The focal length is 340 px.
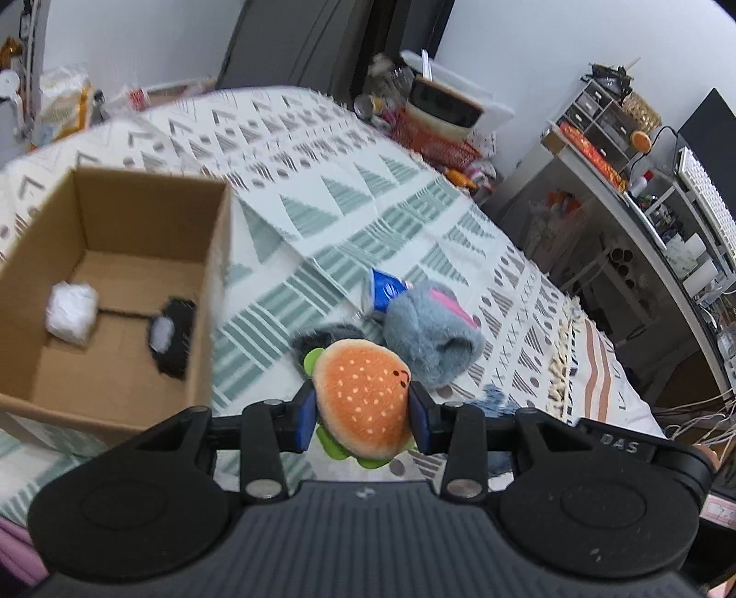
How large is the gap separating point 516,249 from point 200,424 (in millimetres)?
610

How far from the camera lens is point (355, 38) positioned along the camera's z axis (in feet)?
2.012

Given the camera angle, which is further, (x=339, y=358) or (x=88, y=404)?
(x=88, y=404)

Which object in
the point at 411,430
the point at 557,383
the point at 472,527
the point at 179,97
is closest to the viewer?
the point at 472,527

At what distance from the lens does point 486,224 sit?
1.900 feet

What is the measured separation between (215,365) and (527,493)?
0.781 ft

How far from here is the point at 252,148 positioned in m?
0.432

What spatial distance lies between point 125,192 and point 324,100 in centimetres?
52.5

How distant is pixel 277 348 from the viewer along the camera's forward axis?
276 millimetres

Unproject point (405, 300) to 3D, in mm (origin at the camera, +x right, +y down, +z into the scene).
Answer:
(34, -6, 286)

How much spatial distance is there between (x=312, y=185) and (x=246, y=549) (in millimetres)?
440

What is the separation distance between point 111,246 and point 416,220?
15.34 inches

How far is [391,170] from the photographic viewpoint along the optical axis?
0.540 metres

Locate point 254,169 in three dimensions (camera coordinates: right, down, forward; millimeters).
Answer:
(-144, -181, 408)

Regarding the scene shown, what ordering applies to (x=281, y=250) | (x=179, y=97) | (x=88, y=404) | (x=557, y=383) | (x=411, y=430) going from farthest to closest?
1. (x=179, y=97)
2. (x=557, y=383)
3. (x=281, y=250)
4. (x=88, y=404)
5. (x=411, y=430)

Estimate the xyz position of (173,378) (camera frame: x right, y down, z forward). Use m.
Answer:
(-0.140, 0.052, 0.219)

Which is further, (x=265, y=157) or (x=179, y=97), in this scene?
(x=179, y=97)

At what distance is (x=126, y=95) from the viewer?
843 mm

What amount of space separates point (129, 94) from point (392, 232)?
1.203 metres

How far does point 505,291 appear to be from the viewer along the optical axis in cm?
46.3

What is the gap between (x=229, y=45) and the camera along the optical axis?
3.762 feet

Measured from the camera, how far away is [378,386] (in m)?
0.133

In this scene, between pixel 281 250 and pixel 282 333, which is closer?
pixel 282 333
